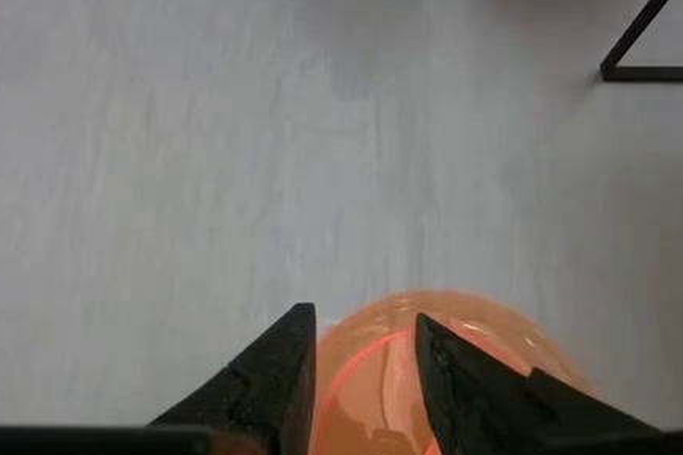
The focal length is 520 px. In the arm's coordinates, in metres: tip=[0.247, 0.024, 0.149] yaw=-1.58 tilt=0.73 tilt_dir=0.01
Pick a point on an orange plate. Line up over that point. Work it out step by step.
Orange plate: at (389, 405)
Spot straight below the gripper: (336, 385)
Error right in the image ~ 0.026 m
Error up in the image ~ -0.010 m
Image right, in the arm's axes = (cos(yaw), sin(yaw)) = (cos(-1.58), sin(-1.58)) = (-0.009, -1.000)
Image up, in the arm's axes = (-sin(yaw), cos(yaw)) = (1.000, -0.009)
Move = error right * image right + error up * image up = 0.026 * (-0.009, -1.000) + (-0.010) * (1.000, -0.009) = (-0.010, -0.026) m
Goal = tip + move = (0.247, 0.024) + (-0.010, -0.026) = (0.237, -0.002) m
Length of the move = sqrt((-0.010)**2 + (-0.026)**2) = 0.028 m
Already lined up (within 0.02 m)? 0.028 >= 0.02, so no
